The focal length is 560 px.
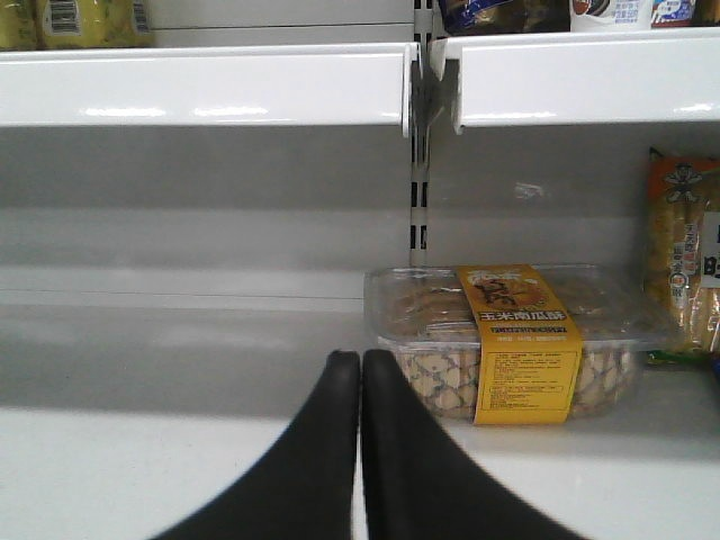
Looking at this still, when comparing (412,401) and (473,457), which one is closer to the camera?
(412,401)

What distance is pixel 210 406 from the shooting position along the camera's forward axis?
50.2cm

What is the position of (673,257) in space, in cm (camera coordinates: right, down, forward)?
(29.1, 0.2, 52.9)

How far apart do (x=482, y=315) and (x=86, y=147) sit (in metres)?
0.479

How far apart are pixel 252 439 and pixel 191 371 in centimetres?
13.1

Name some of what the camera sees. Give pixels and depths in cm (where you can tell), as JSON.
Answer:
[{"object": "snack packet", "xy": [682, 260], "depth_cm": 52.6}, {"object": "clear cookie box", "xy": [506, 336]}]

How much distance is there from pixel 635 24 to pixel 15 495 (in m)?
0.523

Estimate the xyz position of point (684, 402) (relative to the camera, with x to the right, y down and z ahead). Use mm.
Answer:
(275, 127, 483)

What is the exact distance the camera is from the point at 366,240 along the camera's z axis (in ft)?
2.074

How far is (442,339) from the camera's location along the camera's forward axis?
0.430 m

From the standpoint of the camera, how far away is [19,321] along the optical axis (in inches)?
27.03

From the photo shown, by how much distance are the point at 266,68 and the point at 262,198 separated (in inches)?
15.00

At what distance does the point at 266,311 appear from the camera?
67.6 centimetres

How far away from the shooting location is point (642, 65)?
0.198 m

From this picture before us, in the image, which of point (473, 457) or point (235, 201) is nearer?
point (473, 457)

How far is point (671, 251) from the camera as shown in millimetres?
531

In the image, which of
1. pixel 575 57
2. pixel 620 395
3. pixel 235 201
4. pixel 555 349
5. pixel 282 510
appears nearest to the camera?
pixel 282 510

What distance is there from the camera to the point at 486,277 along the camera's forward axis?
517mm
